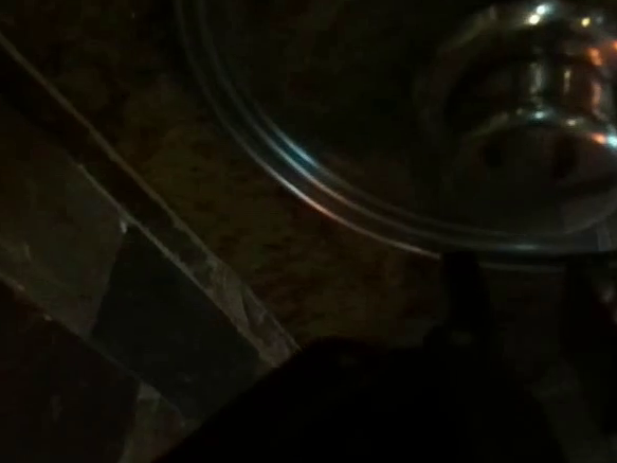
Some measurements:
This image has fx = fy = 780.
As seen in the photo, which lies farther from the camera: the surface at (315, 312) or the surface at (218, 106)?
The surface at (315, 312)
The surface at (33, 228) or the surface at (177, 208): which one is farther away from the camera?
The surface at (177, 208)
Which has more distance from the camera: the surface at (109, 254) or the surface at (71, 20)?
The surface at (109, 254)
